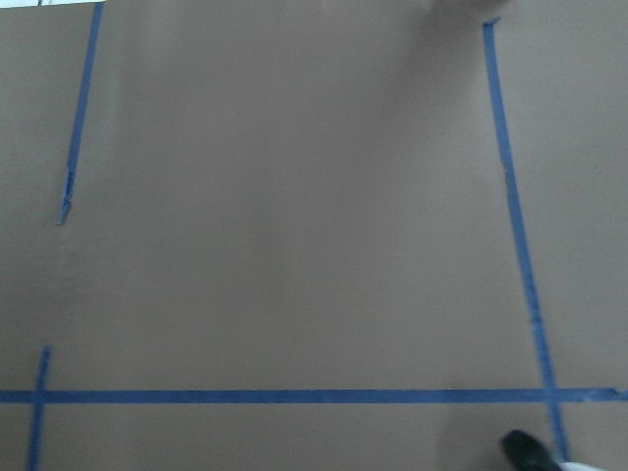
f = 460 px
Taking depth into account, the point at (195, 298) and the point at (202, 103) are 189 millimeters apart.
The camera sees the point at (605, 105) at a depth of 409 millimeters.
The depth at the point at (285, 294) is 378 millimeters.
Of the point at (570, 355) and the point at (514, 122), the one in front from the camera's view is the point at (570, 355).
